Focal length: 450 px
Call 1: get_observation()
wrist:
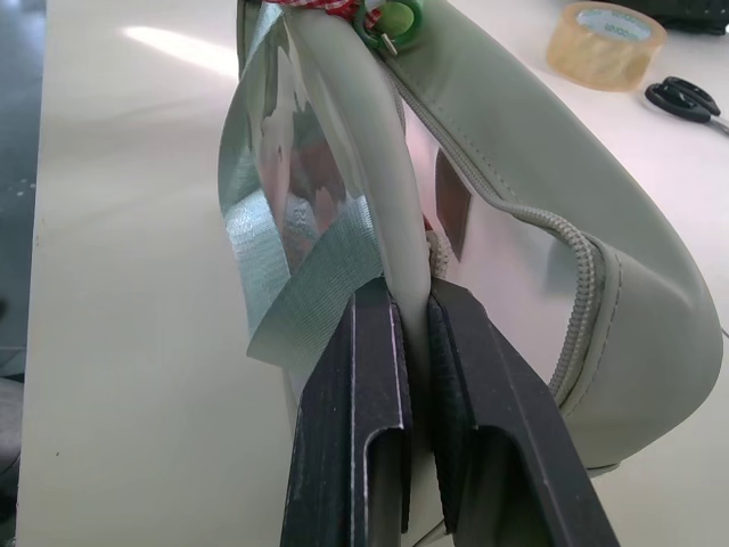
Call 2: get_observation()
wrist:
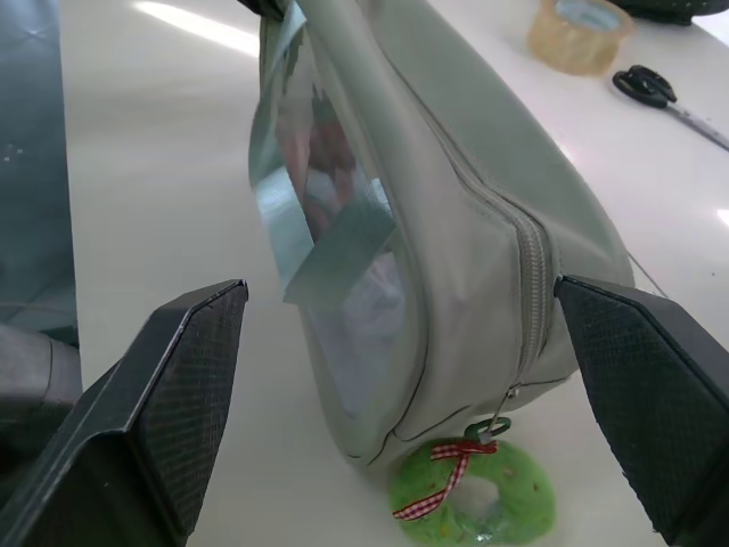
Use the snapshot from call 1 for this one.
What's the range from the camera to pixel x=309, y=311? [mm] Roughly 136 millimetres from the viewpoint.
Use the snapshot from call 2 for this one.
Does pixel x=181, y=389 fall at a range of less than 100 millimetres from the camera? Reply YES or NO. YES
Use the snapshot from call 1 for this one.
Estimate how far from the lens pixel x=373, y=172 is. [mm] I'd estimate 92 millimetres.
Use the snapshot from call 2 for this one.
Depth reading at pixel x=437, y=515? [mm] The depth is 216 millimetres.
